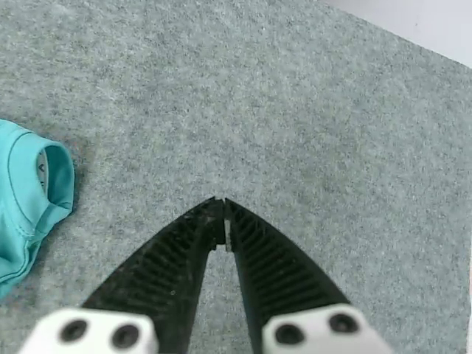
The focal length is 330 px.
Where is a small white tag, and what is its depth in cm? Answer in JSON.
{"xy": [41, 162], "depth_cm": 23.6}
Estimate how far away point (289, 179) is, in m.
0.321
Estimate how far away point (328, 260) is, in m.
0.326
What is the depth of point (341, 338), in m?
0.072
